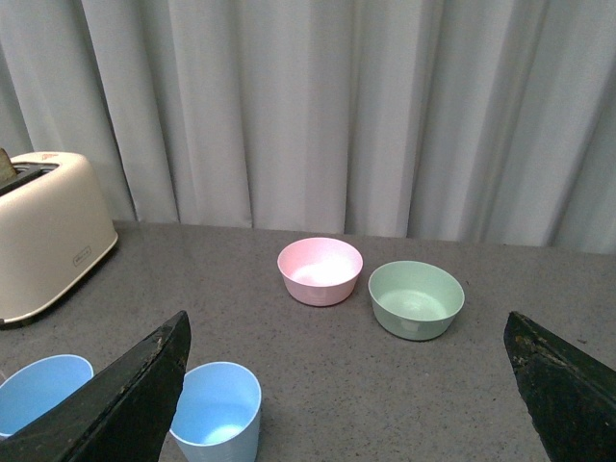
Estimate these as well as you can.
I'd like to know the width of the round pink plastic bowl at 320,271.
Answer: It measures about 11.3 centimetres.
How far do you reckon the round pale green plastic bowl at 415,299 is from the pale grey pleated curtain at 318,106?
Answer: Close to 31.5 centimetres.
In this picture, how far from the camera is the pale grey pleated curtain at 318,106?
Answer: The camera is 57.3 centimetres from the pale grey pleated curtain at 318,106.
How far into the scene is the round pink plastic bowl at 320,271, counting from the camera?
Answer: The depth is 58.8 centimetres.
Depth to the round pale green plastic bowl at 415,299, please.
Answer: The depth is 52.7 centimetres.
